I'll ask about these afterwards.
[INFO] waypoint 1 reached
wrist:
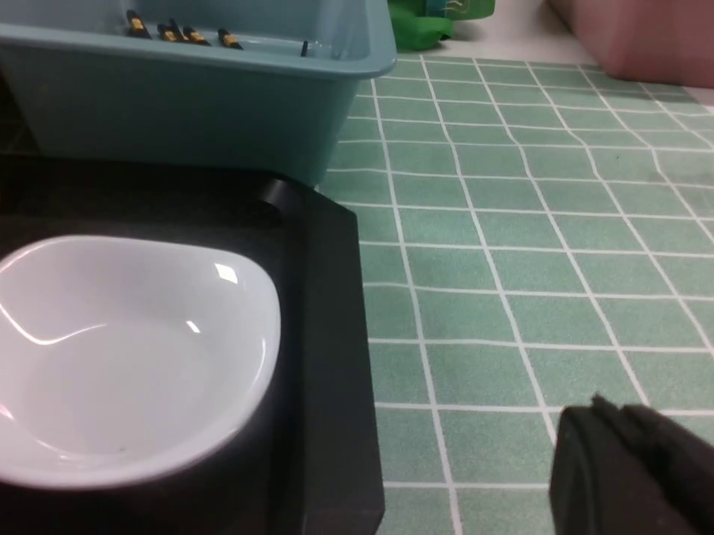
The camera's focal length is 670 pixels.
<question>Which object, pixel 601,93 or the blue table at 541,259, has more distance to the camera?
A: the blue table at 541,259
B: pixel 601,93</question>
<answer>B</answer>
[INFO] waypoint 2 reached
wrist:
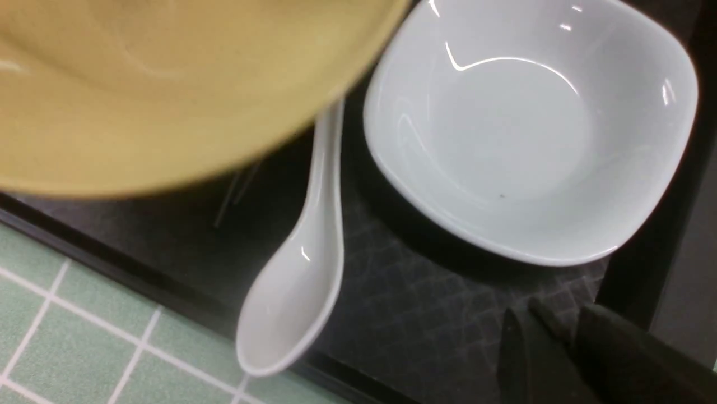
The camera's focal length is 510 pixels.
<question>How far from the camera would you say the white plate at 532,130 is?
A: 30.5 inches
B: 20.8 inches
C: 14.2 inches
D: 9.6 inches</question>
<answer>D</answer>
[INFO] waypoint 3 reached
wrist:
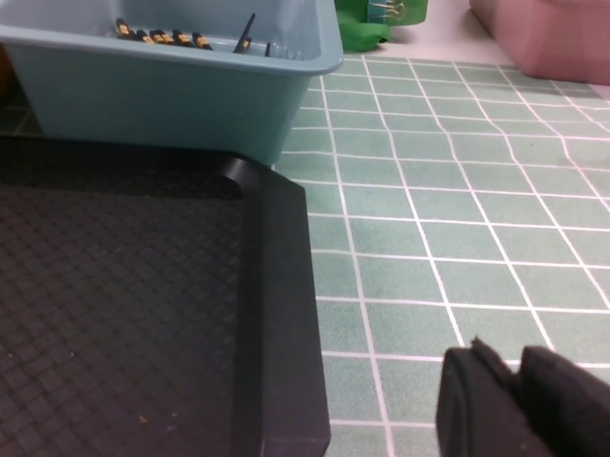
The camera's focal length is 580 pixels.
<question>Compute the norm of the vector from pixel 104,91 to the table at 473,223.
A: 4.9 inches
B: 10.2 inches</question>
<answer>B</answer>
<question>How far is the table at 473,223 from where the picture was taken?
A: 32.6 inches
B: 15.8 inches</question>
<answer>B</answer>
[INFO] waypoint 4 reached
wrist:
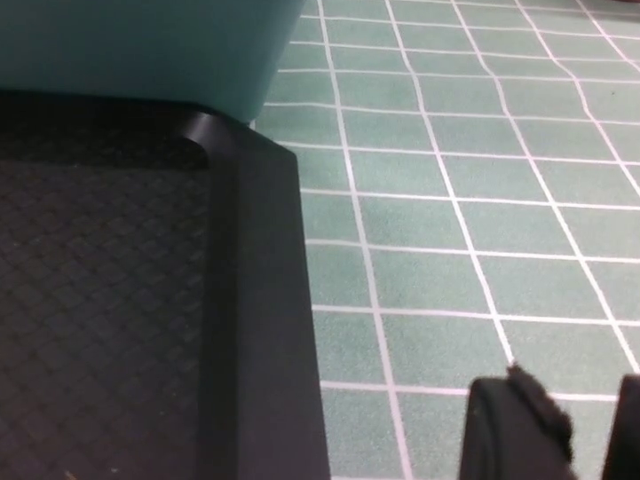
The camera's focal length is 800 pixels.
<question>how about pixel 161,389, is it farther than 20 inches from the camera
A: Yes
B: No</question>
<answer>B</answer>
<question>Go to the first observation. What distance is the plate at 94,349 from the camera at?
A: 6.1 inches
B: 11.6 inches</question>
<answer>B</answer>
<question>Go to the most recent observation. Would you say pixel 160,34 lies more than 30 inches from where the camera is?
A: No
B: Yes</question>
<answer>A</answer>
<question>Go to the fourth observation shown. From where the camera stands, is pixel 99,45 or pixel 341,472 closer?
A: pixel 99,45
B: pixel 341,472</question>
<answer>B</answer>
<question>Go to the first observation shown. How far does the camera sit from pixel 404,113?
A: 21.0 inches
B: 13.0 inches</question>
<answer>A</answer>
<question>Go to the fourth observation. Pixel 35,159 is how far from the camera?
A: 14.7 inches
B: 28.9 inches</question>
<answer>A</answer>
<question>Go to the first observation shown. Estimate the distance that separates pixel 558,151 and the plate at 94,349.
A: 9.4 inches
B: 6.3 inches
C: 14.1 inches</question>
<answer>C</answer>
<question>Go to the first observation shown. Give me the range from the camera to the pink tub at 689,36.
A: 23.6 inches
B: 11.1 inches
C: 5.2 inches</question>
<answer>A</answer>
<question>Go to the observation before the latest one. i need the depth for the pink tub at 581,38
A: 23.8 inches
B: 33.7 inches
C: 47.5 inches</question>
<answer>A</answer>
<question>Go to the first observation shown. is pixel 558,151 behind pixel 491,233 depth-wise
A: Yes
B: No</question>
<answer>A</answer>
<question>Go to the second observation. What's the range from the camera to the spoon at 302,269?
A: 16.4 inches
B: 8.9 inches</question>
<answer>B</answer>
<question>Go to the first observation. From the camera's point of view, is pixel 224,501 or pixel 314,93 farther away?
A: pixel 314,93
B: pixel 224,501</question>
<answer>A</answer>
